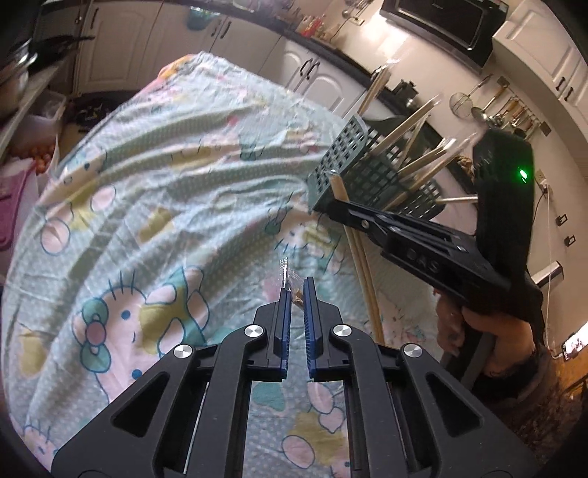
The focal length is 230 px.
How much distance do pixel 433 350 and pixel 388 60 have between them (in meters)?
1.713

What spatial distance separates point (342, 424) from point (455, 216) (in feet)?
2.640

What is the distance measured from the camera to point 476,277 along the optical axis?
87 millimetres

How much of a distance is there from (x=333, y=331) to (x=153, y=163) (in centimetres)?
22.3

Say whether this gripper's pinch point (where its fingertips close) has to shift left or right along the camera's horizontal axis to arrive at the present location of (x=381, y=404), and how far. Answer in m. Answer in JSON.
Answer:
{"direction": "right", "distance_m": 0.023}

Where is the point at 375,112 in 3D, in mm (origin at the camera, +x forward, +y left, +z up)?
(824, -349, 519)

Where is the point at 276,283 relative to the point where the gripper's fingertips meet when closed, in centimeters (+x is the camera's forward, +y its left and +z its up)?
(6.5, 1.5, -0.8)

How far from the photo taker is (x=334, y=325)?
86mm

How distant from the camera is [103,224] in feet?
0.440

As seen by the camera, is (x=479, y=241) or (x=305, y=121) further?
(x=305, y=121)

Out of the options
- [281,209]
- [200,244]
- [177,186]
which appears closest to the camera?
[200,244]

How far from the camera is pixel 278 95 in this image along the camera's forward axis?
48.7 centimetres

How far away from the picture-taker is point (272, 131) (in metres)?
0.353

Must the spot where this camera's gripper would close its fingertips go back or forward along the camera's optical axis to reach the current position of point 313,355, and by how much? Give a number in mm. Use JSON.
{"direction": "back", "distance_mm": 58}

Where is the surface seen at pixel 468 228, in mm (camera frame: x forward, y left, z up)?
(646, -633, 20)

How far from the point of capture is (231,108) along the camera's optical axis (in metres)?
0.322

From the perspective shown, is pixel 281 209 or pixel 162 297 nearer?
pixel 162 297

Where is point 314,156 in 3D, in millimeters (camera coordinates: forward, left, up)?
(366, -35, 130)

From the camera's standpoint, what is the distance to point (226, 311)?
15.8cm

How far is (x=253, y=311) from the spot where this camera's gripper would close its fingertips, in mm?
57

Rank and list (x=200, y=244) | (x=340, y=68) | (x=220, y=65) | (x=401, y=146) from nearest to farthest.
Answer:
(x=200, y=244), (x=401, y=146), (x=220, y=65), (x=340, y=68)

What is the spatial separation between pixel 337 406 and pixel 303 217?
7.99 inches

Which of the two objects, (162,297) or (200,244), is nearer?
(162,297)

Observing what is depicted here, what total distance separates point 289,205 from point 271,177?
1.81 inches

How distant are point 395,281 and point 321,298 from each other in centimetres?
14.7

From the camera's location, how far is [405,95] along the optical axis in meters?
1.039

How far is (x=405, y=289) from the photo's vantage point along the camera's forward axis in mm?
301
